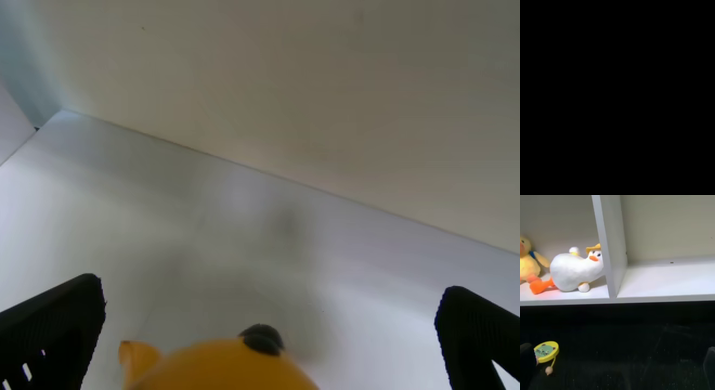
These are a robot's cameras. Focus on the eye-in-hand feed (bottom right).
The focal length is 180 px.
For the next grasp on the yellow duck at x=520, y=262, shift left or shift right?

left

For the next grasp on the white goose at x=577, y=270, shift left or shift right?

left

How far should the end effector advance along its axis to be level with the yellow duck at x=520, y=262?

32.5 centimetres

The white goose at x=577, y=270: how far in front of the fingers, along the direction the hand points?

25.4 centimetres

